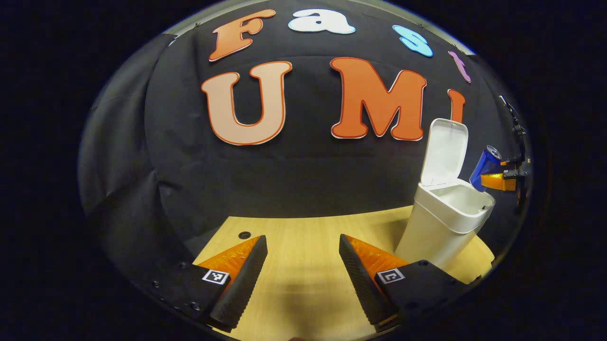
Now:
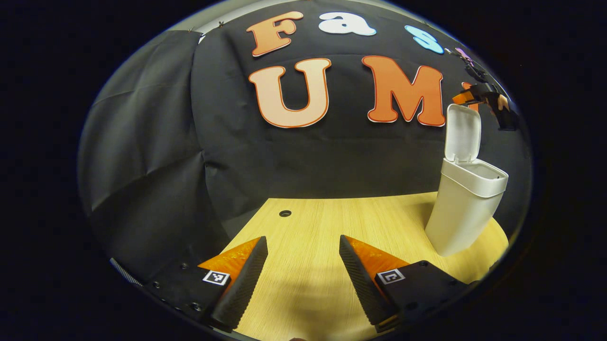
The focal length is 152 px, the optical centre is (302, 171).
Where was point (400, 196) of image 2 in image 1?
[369, 213]
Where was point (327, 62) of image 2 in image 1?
[287, 66]
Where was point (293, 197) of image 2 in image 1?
[253, 216]
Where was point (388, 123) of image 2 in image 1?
[355, 139]
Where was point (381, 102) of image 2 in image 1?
[349, 114]
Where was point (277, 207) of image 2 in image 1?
[236, 228]
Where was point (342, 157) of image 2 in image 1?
[301, 177]
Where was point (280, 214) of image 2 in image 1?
[239, 235]
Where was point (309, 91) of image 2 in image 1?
[264, 101]
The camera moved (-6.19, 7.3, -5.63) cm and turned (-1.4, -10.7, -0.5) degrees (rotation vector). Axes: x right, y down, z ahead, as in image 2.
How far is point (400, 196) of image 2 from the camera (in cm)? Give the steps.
Same point in image 1: (369, 213)
Lens distortion: too large to triangulate
Estimated depth ≈ 60.0 cm
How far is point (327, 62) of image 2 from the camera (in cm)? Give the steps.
Same point in image 1: (287, 66)
Lens distortion: too large to triangulate
Estimated depth ≈ 41.0 cm
